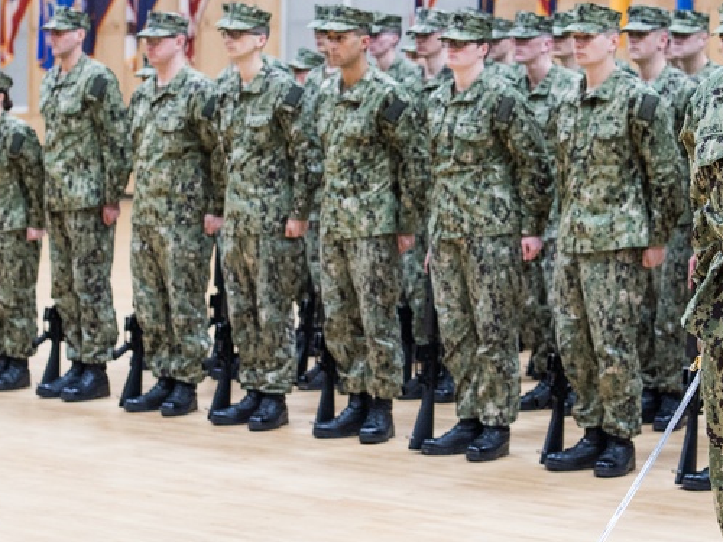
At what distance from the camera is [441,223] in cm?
648

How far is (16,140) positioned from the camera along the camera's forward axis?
26.1ft

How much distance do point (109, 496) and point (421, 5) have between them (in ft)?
29.4

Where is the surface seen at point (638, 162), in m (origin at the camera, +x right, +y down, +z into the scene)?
(0.93, -0.37, 6.07)

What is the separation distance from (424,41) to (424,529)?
4.06 m

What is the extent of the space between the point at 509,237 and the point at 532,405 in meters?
1.45

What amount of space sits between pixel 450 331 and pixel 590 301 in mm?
685

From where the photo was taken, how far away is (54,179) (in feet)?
25.5

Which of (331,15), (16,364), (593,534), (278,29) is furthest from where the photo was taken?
(278,29)

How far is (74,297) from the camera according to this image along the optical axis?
7937 millimetres

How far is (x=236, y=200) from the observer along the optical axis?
7.11m

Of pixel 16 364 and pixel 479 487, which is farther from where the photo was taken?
pixel 16 364

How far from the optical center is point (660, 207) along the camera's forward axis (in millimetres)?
6021

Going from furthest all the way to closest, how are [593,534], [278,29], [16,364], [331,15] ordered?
1. [278,29]
2. [16,364]
3. [331,15]
4. [593,534]

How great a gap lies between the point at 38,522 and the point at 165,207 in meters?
2.15

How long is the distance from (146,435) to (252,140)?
1.24 m

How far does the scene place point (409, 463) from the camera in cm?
647

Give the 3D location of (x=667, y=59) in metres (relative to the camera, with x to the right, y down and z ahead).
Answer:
(1.31, -0.91, 7.73)

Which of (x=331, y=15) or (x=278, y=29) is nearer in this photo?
(x=331, y=15)

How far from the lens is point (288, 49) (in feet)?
56.7

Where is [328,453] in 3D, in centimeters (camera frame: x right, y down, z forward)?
(-12, 68, 666)

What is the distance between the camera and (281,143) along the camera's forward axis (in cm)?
708

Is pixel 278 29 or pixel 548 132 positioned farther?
pixel 278 29
